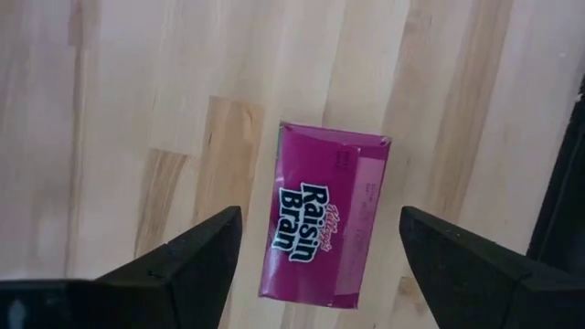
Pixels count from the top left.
Q: how do i move the hand so it points straight at the pink Raisin Bran cereal box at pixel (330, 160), left/right and up/down
In cm, please. A rough figure will do.
A: right by 0 centimeters, up by 2 centimeters
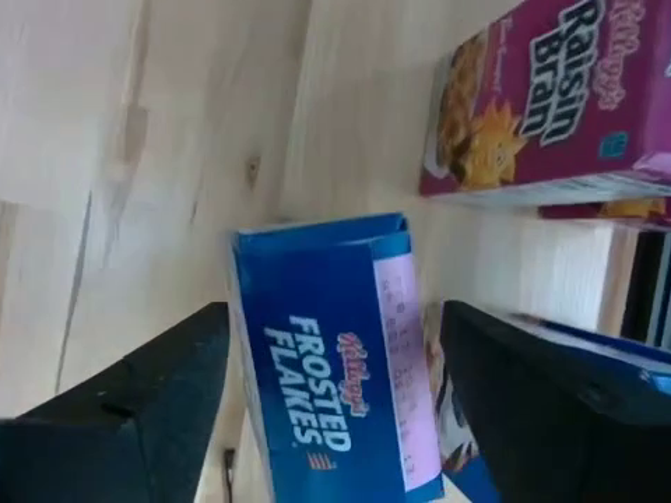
Q: how do i move the hand so it points straight at the pink Raisin Bran cereal box at pixel (593, 98), left/right and up/down
In cm, please. A rough figure will do.
A: right by 8 centimeters, up by 5 centimeters
